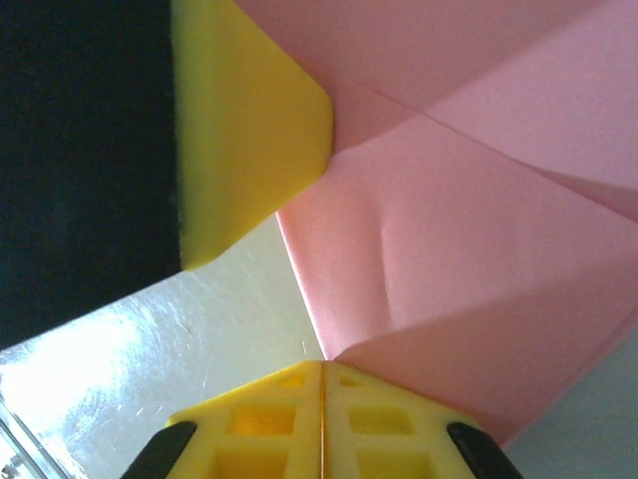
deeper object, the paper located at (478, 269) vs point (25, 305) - The paper located at (478, 269).
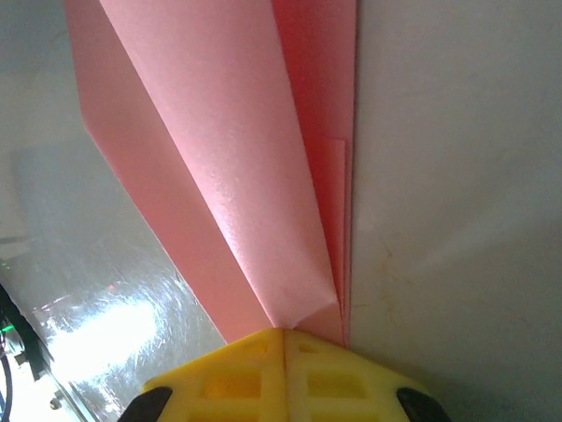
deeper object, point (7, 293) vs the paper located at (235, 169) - Point (7, 293).
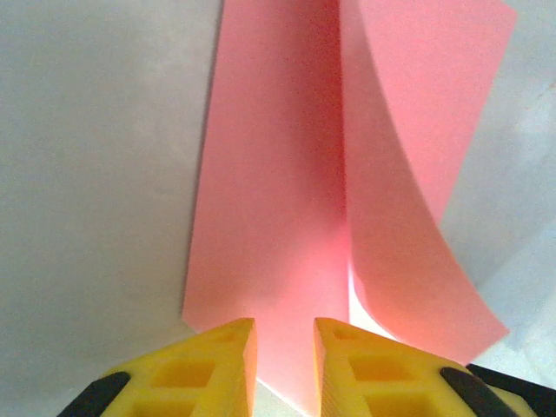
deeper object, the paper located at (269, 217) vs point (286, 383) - Point (286, 383).
